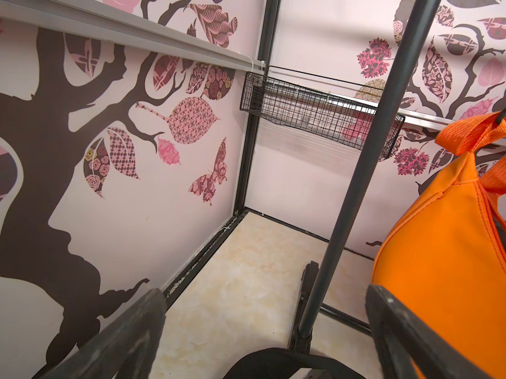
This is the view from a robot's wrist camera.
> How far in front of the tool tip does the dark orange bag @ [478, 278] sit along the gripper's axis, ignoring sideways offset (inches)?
about 3.9in
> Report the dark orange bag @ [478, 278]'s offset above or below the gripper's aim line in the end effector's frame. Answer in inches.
down by 4.2in
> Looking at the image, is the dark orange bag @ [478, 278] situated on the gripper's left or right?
right
